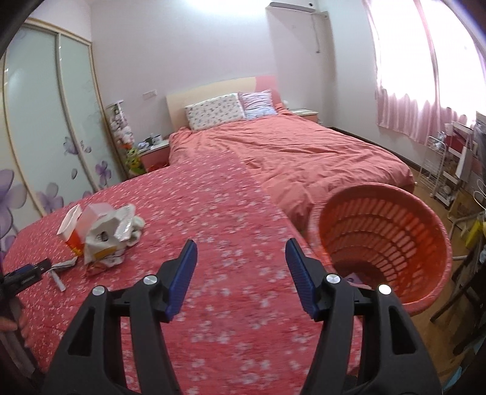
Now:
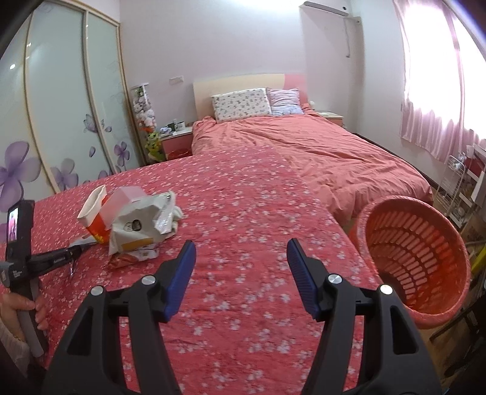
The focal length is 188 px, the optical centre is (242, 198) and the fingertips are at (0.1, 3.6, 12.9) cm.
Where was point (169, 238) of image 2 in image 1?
[133, 246]
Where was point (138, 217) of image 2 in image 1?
[104, 229]
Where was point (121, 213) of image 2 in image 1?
[92, 227]
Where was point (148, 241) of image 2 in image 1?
[113, 249]
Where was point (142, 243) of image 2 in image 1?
[109, 251]
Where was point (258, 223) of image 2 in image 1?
[208, 225]
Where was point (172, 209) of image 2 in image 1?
[131, 219]
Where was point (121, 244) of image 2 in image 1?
[93, 254]
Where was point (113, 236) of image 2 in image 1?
[87, 248]
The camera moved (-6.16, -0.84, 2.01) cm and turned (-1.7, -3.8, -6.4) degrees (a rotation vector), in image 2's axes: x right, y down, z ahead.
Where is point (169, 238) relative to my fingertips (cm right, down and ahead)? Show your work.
In image 1: (133, 246)
Lens distortion: too large to triangulate
Estimated depth ≈ 26.2 cm
Right of the camera ≈ -10.9 cm
Down from the camera ≈ 6.0 cm
From the fingertips = (right, down, depth) − fingertips = (-10.9, 6.0, 26.2) − (0.1, 3.6, 12.9) = (-11.0, 2.4, 13.3) cm
Between the fingers? no
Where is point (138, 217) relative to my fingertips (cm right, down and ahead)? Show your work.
In image 1: (104, 229)
Lens distortion: too large to triangulate
Estimated depth ≈ 23.1 cm
Right of the camera ≈ -14.5 cm
Down from the camera ≈ 2.6 cm
From the fingertips = (right, down, depth) − fingertips = (-14.5, 2.6, 23.1) − (0.1, 3.6, 12.9) = (-14.6, -1.0, 10.2) cm
Between the fingers? no
